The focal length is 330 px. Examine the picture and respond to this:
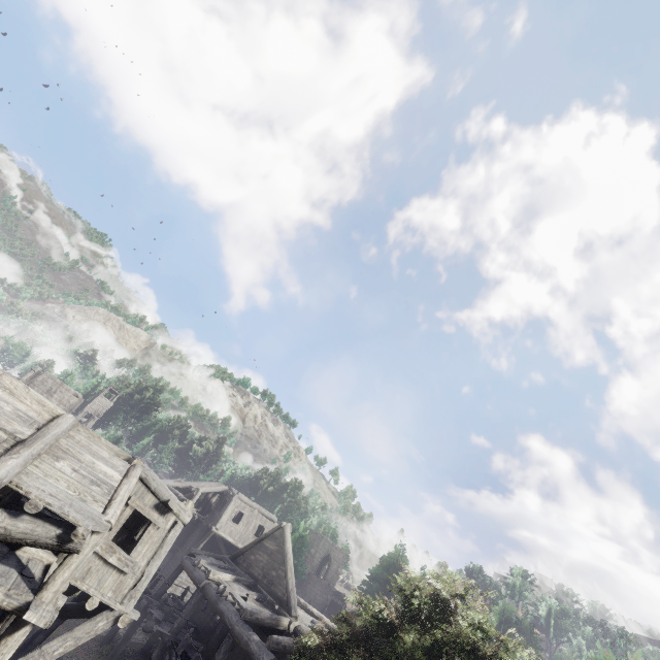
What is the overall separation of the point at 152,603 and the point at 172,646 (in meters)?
4.34

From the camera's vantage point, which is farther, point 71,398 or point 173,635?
point 71,398

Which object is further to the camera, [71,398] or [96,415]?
[96,415]

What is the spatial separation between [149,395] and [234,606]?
244 feet

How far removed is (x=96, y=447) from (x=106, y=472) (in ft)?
3.35

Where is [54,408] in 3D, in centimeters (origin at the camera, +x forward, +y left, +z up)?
(966, 807, -231)

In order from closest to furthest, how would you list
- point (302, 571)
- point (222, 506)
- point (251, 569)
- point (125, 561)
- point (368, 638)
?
point (125, 561) < point (368, 638) < point (251, 569) < point (222, 506) < point (302, 571)

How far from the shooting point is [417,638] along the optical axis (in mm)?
9141

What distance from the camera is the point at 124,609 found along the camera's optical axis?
9344mm

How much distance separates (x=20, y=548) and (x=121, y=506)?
2779 millimetres

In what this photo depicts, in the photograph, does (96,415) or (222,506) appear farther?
(96,415)

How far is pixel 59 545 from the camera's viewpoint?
7.34m

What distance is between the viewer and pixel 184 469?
6625 centimetres

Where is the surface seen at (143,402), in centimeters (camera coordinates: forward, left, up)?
(7662, 4322, -1688)

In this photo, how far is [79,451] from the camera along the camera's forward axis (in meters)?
9.23

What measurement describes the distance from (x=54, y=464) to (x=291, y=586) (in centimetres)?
1228

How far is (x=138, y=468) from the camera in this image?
10195 mm

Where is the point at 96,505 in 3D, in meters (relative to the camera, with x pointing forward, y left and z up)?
(8.16, 5.77, -4.35)

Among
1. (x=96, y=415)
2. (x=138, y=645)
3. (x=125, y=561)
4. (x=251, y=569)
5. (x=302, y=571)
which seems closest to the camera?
(x=125, y=561)

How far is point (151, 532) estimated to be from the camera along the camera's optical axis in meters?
10.2

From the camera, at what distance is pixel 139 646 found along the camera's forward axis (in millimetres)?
19984

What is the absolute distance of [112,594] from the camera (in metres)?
9.41

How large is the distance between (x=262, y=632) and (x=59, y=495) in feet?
39.1
